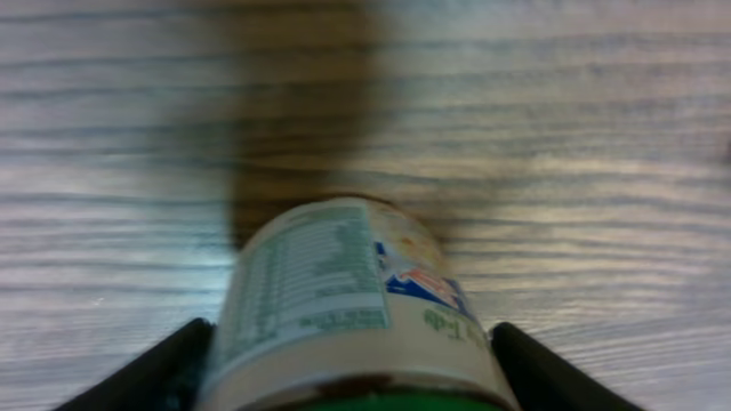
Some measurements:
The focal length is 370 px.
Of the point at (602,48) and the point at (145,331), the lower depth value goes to the point at (602,48).
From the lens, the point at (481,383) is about 2.6 inches away.
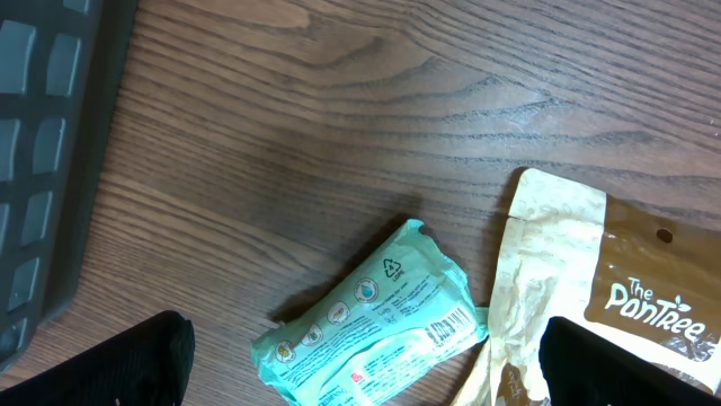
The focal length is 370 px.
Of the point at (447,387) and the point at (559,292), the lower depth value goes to the point at (559,292).
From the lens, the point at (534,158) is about 7.6 inches away.
